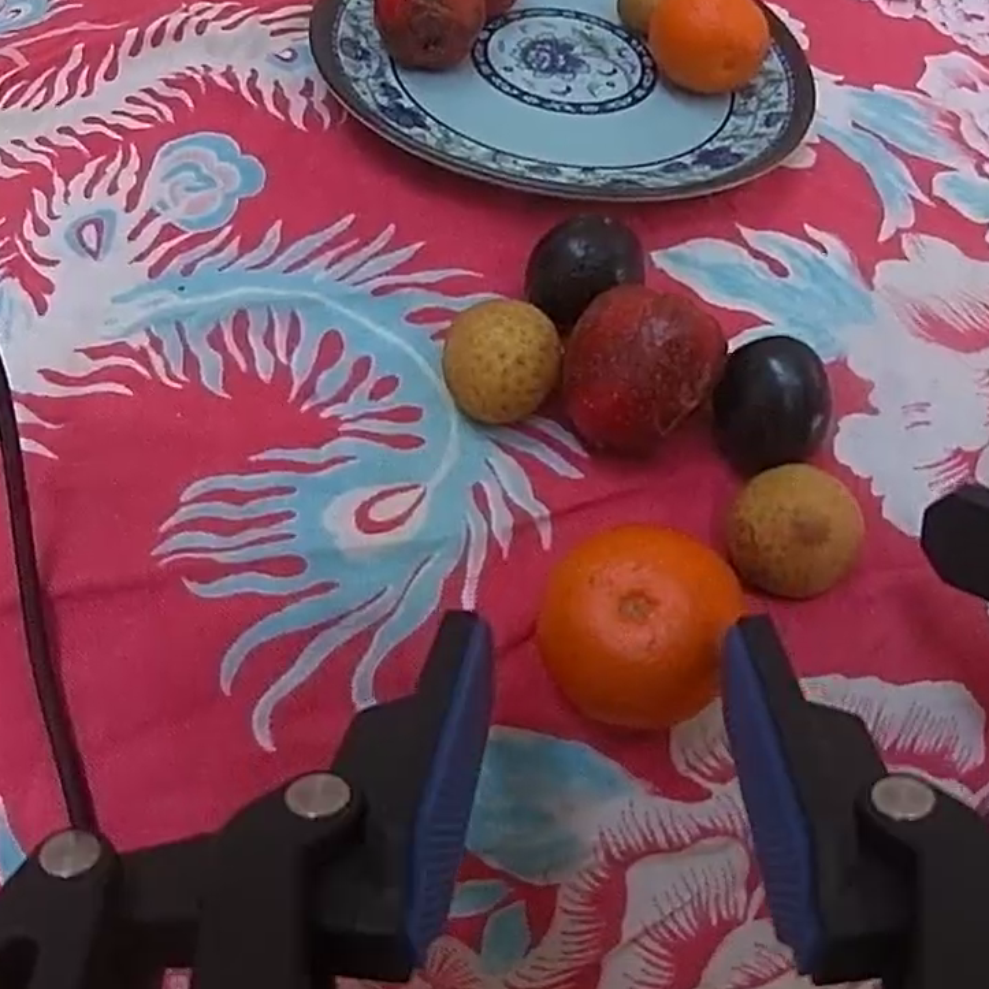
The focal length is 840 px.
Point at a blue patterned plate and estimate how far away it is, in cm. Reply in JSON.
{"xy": [556, 101], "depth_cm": 22.2}
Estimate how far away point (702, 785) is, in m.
0.139
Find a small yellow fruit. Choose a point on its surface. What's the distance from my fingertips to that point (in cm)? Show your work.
Where the fingertips would meet: pixel (596, 641), depth: about 13.1 cm
Small yellow fruit: pixel (502, 348), depth: about 15.5 cm
Forward = object depth - fingertip depth = 15.5 - 13.1 = 2.4 cm
Right of the fingertips: about -1.7 cm
Down from the fingertips: about -4.9 cm
Straight-line distance = sqrt(forward^2 + right^2 + down^2) = sqrt(2.4^2 + (-1.7)^2 + (-4.9)^2) = 5.7 cm
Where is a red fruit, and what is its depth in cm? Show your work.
Position in the image: (647, 354)
Opposite edges: (587, 442), (684, 297)
Size in the image = sqrt((684 - 587)^2 + (442 - 297)^2) = 174 px
Physical size: about 3.3 cm
Distance from the camera = focal length * physical size / size in the image = 840 * 3.3 / 174 = 15.9 cm
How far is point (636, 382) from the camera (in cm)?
15.2
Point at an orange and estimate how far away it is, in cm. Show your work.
Position in the image: (639, 608)
Opposite edges: (605, 722), (664, 528)
Size in the image = sqrt((664 - 605)^2 + (722 - 528)^2) = 203 px
Physical size: about 3.3 cm
Distance from the camera = focal length * physical size / size in the image = 840 * 3.3 / 203 = 13.7 cm
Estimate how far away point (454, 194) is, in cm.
19.8
